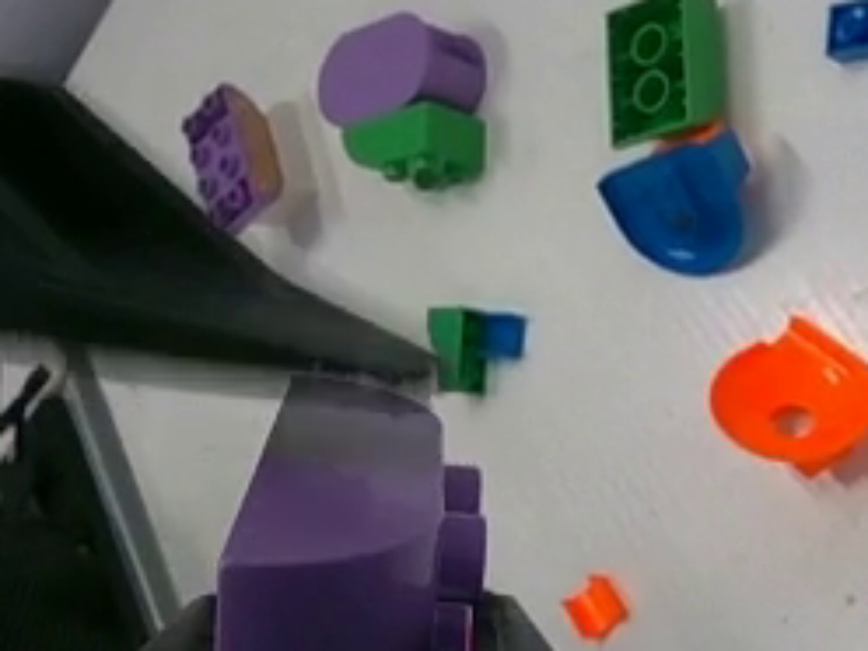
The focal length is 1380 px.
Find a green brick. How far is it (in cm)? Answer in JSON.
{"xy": [666, 36], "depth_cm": 43.8}
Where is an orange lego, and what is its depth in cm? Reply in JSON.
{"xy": [799, 400], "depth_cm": 40.9}
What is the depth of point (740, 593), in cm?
42.9
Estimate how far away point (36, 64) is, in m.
0.80
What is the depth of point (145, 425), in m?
0.68
